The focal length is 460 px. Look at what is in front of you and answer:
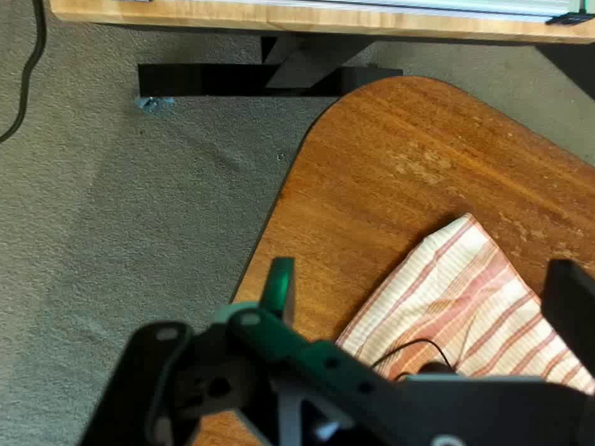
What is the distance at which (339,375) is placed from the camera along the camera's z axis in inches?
3.45

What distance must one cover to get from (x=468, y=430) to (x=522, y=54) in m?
1.485

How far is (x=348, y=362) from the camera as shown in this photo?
0.091 metres

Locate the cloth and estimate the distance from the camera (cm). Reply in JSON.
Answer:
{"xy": [465, 294], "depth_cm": 50.8}

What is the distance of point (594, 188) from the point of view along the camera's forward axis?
543 mm

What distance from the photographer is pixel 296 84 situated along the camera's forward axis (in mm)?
1054

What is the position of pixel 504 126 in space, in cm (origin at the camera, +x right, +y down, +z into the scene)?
(23.6, -11.0, 51.4)

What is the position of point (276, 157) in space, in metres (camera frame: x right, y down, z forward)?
(-0.055, -0.177, 1.259)

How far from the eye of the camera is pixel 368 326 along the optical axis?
49.2 cm

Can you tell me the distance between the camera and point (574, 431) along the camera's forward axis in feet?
0.231

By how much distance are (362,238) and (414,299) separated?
88mm

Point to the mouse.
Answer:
(437,367)

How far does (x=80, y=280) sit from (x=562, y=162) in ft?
3.661

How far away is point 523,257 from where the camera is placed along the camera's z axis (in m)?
0.535

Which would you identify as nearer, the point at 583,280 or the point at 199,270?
the point at 583,280

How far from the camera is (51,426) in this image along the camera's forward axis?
1.240 m

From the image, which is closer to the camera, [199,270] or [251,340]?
[251,340]

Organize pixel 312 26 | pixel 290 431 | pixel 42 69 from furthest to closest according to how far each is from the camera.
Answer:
pixel 42 69, pixel 312 26, pixel 290 431

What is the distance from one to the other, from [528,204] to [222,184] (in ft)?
2.806
